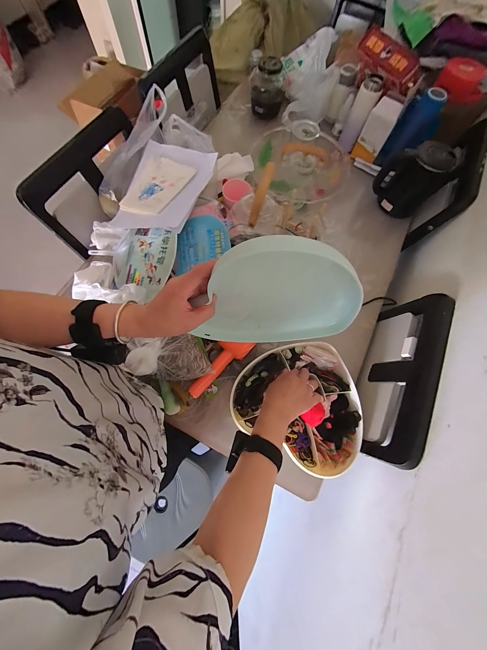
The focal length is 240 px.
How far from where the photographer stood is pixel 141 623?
19.0 cm

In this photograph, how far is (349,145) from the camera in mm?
892

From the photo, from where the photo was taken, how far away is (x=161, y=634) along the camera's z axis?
0.189 m

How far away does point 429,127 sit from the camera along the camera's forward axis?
738 millimetres

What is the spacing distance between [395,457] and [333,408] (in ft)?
0.459

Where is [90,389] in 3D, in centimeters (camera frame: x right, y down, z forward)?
(-18.1, 7.7, 28.4)

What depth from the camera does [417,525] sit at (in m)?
0.371

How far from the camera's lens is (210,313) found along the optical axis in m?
0.321

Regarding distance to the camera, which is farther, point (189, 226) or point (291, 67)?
point (291, 67)

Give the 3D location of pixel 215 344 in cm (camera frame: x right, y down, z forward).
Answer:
(-7.0, 4.9, 60.6)

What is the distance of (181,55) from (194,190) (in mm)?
635

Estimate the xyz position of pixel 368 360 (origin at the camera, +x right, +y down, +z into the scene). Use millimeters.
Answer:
(326, 92, 624)

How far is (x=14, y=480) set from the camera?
0.163m

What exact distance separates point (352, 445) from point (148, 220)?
70.6cm

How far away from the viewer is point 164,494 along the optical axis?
76.2cm

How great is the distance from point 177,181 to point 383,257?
2.294 feet

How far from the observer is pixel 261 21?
41.28 inches

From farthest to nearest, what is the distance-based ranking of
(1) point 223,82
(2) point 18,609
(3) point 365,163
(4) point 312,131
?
(1) point 223,82, (3) point 365,163, (4) point 312,131, (2) point 18,609

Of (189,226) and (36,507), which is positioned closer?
(36,507)

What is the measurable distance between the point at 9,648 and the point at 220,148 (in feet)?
4.482

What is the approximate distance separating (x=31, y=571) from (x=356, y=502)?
0.617 meters

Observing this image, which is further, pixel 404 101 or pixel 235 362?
pixel 404 101

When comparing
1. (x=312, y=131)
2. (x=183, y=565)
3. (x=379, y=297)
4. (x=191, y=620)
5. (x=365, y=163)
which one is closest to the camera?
(x=191, y=620)
